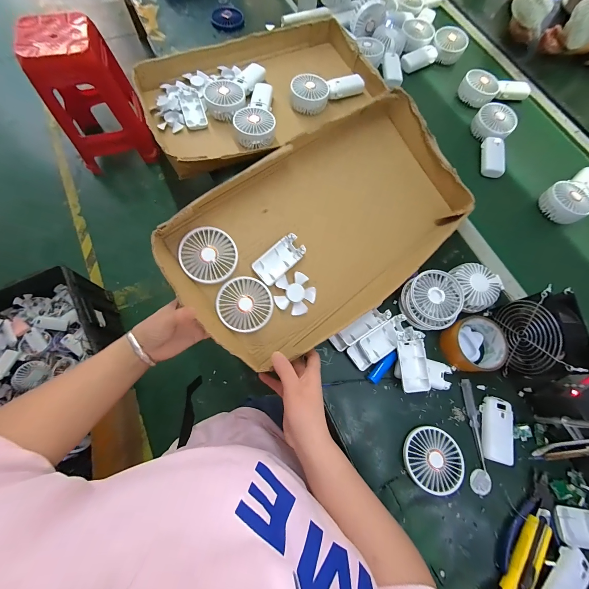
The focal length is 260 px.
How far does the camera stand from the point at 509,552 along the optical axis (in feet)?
1.227

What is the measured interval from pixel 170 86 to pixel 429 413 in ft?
2.829

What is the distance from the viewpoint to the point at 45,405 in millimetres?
301

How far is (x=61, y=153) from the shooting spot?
55.65 inches

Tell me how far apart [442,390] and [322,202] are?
0.388 m

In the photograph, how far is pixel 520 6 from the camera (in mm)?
647

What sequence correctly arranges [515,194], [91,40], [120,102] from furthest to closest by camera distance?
[120,102] > [91,40] > [515,194]

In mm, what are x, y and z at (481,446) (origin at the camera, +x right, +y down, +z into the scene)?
(296, 240, 417)

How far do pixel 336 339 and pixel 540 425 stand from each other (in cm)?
35.4

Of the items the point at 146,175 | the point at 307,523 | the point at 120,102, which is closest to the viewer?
the point at 307,523

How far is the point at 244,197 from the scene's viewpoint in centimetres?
45.0

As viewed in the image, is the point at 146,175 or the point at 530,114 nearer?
the point at 530,114

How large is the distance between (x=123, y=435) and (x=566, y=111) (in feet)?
5.187

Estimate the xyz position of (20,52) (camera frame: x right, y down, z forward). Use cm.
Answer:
(-102.7, -90.7, 98.6)

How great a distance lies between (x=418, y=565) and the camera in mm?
314

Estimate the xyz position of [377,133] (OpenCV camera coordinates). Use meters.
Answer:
(0.163, -0.316, 0.518)

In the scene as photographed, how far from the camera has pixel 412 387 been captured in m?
0.415

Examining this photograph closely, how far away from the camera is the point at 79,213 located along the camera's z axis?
52.64 inches

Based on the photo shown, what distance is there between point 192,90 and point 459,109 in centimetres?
66.1

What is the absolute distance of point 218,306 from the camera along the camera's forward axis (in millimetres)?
406

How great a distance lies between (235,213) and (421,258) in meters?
0.340

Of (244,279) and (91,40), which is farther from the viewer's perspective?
(91,40)

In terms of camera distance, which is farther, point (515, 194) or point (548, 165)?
point (548, 165)
